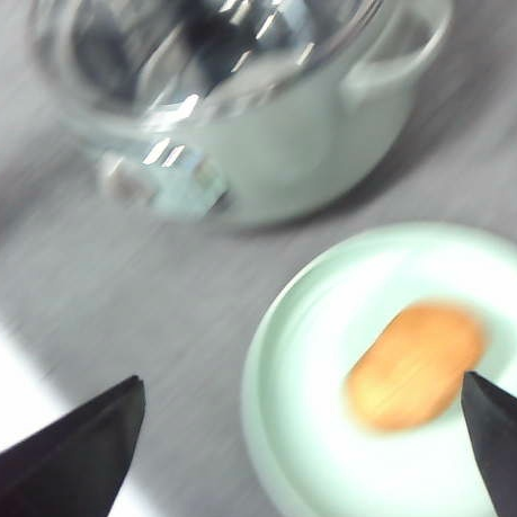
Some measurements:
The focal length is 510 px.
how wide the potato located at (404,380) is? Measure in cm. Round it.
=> 5 centimetres
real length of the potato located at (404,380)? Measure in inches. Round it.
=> 3 inches
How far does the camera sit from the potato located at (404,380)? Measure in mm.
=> 266 millimetres
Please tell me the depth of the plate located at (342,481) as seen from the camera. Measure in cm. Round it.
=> 30 centimetres
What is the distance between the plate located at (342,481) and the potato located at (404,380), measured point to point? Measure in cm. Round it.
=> 8 centimetres
